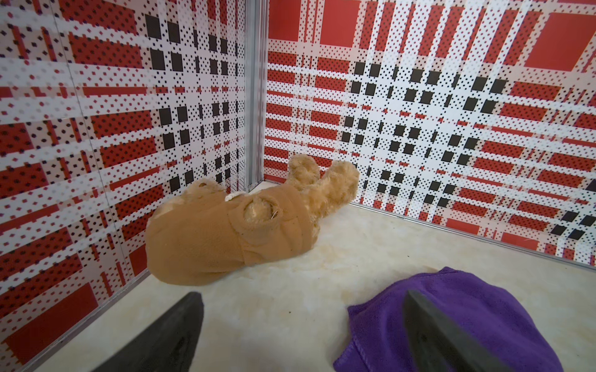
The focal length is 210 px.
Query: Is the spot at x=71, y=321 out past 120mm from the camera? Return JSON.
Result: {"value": true}
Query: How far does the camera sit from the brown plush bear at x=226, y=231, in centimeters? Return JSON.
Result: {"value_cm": 24.2}
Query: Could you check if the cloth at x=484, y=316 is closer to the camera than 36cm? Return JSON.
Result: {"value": true}
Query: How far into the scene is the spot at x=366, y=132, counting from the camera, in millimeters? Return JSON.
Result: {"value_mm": 477}
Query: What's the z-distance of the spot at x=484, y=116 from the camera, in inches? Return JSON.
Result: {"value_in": 15.8}
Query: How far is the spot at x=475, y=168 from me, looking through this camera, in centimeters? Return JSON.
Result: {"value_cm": 43.9}
